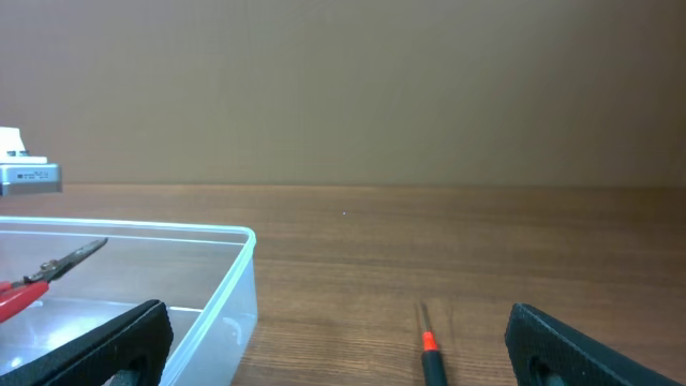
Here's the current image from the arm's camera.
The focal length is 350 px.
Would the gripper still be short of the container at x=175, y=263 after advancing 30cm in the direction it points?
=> no
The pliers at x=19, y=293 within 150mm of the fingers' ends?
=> no
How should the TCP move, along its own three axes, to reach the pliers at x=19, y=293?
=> 25.4cm to the left, 11.5cm down, 14.1cm forward
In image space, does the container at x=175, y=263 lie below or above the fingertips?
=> above
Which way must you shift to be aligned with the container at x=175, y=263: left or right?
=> left
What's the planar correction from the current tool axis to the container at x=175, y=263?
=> 16.3cm to the left, 13.4cm down
